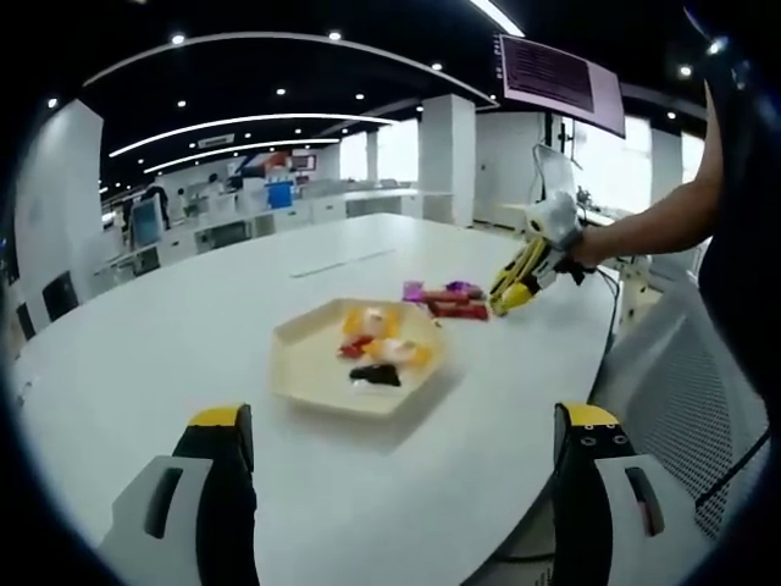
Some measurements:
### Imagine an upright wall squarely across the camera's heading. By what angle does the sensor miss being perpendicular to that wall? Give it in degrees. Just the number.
65

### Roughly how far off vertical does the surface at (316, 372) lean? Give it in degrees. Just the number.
89

